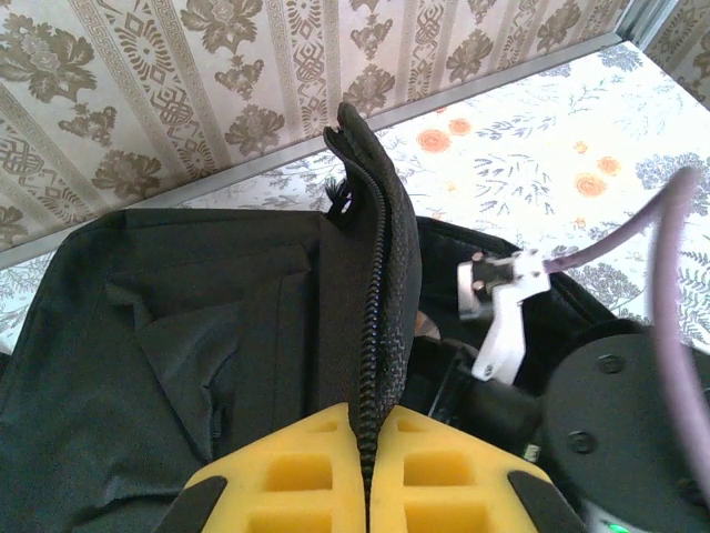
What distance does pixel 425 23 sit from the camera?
464mm

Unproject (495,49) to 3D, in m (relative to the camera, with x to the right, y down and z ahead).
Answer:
(0.175, -0.279, 0.549)

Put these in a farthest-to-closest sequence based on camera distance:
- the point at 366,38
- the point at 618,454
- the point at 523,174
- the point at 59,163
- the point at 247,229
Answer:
the point at 523,174 > the point at 366,38 > the point at 59,163 > the point at 247,229 > the point at 618,454

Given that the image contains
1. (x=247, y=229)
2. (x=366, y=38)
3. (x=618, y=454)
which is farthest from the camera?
(x=366, y=38)

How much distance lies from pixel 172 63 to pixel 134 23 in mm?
44

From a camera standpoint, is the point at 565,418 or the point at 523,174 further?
the point at 523,174

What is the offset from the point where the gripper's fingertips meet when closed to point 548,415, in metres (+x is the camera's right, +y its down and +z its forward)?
(0.057, 0.012, 0.039)

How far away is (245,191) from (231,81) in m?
0.112

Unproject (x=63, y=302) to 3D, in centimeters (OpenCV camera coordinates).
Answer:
(-21.9, 2.6, 31.8)

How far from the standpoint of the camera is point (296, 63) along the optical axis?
0.432 meters

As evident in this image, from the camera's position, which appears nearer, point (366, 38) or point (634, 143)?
point (366, 38)

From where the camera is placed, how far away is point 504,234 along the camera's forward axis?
17.74 inches

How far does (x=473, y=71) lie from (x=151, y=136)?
403 mm

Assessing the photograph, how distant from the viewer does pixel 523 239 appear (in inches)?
17.67

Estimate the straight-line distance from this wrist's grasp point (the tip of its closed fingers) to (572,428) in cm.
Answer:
7.2

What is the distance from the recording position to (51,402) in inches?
11.59

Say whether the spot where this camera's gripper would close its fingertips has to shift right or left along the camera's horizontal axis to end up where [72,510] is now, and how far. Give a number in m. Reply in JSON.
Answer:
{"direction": "left", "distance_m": 0.182}

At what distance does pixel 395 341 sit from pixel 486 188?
41.9 centimetres

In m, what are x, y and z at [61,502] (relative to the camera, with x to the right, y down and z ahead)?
(-0.188, 0.148, 0.270)

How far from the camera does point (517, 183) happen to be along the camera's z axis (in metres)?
0.480

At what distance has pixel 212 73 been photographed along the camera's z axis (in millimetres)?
399

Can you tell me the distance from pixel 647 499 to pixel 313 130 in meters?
0.485

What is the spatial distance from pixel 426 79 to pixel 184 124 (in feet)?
0.967

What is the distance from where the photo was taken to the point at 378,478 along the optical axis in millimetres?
64

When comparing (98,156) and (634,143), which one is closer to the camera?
(98,156)

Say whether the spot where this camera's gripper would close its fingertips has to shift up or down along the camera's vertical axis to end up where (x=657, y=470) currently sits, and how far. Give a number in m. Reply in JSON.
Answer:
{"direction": "down", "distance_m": 0.019}

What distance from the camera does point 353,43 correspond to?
1.453 ft
